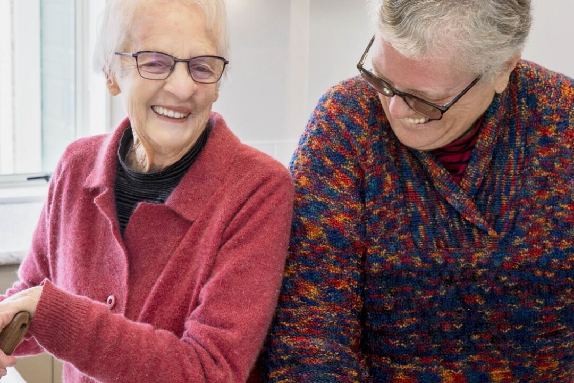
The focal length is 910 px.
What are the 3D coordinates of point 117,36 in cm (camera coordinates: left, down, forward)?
(22, -20, 116)

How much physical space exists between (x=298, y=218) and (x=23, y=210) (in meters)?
1.91

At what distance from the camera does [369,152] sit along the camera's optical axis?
1171 mm

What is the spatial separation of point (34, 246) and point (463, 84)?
637 millimetres

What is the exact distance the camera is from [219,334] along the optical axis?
3.40ft

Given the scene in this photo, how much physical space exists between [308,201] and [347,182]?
6 centimetres

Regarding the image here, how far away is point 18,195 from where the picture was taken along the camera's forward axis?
299 cm

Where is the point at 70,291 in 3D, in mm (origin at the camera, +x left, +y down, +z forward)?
(284, 132, 1199)

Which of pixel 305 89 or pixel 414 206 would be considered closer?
pixel 414 206

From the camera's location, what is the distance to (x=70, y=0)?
3.08 m

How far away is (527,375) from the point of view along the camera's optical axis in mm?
1224

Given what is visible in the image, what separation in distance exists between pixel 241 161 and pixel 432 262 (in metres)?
0.27

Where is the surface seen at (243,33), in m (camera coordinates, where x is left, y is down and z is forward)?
(0.15, -0.55, 3.21)

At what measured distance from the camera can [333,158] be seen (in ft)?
3.80

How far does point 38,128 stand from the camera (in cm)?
317

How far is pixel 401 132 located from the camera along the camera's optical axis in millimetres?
1157

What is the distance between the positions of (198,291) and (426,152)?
344 mm

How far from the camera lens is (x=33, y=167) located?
10.4ft

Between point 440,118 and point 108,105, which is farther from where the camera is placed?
point 108,105

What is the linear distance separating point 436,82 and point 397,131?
0.09 meters

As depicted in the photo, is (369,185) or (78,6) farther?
(78,6)
